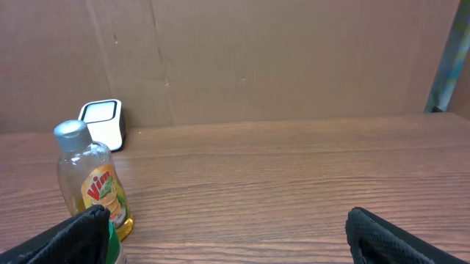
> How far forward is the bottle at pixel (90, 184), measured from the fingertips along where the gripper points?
5.6 inches
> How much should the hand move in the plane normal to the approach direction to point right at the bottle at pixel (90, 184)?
6.3 inches to the left, 3.6 inches down
